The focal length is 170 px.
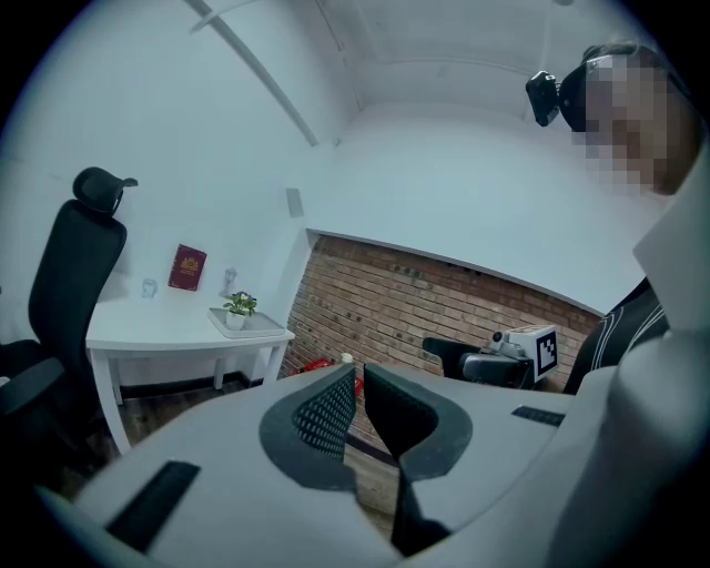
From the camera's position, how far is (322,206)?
1211 millimetres

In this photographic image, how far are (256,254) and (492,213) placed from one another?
1549 mm

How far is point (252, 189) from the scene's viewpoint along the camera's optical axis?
2.951 ft

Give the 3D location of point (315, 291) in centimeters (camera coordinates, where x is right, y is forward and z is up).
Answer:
(-31.0, 127.4, -6.1)

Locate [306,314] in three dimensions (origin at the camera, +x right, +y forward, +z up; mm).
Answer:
(-379, 1259, -242)

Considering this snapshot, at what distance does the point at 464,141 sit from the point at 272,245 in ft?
5.496

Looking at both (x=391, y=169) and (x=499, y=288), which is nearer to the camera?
(x=499, y=288)

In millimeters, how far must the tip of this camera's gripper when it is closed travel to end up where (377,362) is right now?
1018

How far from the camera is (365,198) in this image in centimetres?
109.4

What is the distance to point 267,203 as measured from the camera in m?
1.034

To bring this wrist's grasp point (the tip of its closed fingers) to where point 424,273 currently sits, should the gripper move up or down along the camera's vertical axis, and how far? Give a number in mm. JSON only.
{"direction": "up", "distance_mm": 117}

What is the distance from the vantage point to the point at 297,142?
103.3 cm

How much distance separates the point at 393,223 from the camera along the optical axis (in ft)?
3.250

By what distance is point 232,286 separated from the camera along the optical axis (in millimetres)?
972

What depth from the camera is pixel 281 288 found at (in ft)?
3.947

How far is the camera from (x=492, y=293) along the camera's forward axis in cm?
85.7

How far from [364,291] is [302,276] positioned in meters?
0.553

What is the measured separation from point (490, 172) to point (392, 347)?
52.93 inches

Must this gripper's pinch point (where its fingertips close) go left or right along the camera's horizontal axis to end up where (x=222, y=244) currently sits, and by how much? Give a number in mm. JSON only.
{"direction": "left", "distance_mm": 821}

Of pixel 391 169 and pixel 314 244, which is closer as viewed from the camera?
pixel 391 169

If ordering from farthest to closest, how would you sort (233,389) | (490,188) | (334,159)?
(334,159) > (233,389) > (490,188)

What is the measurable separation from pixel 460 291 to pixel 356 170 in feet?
3.809

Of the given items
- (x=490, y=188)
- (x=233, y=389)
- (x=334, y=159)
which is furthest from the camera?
(x=334, y=159)

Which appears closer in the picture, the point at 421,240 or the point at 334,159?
the point at 421,240

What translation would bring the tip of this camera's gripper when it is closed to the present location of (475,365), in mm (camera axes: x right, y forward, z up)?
(112, 27, -29)

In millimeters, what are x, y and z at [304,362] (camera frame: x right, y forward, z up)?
(-392, 1186, -605)

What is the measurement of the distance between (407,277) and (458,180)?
737 mm
